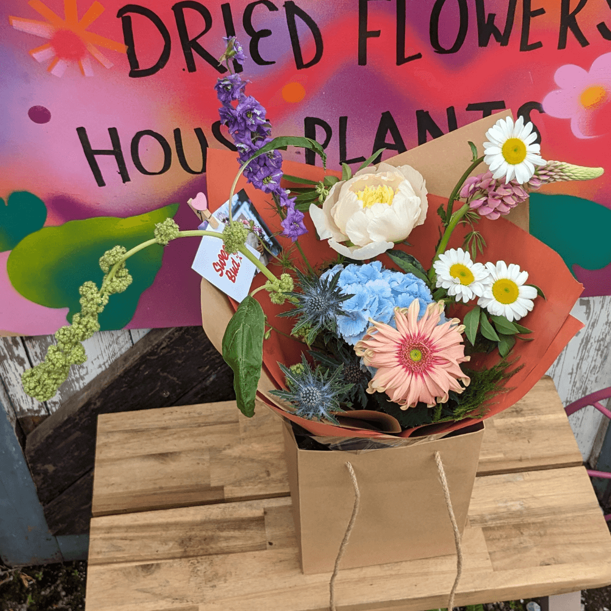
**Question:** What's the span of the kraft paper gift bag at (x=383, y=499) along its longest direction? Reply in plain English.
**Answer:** The real-world length of the kraft paper gift bag at (x=383, y=499) comes to approximately 187 millimeters.

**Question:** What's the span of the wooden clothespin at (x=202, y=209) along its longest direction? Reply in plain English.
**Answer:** The real-world length of the wooden clothespin at (x=202, y=209) comes to approximately 36 millimeters.

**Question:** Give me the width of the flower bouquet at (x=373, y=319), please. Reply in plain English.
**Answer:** The width across the flower bouquet at (x=373, y=319) works out to 379 millimeters.

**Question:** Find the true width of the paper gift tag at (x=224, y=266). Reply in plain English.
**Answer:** The width across the paper gift tag at (x=224, y=266) works out to 51 millimeters.

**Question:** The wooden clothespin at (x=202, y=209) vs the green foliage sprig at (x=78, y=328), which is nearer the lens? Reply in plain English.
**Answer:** Of the wooden clothespin at (x=202, y=209) and the green foliage sprig at (x=78, y=328), nearest the camera position is the green foliage sprig.

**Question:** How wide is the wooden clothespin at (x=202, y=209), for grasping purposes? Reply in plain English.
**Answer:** The true width of the wooden clothespin at (x=202, y=209) is 13 millimeters.

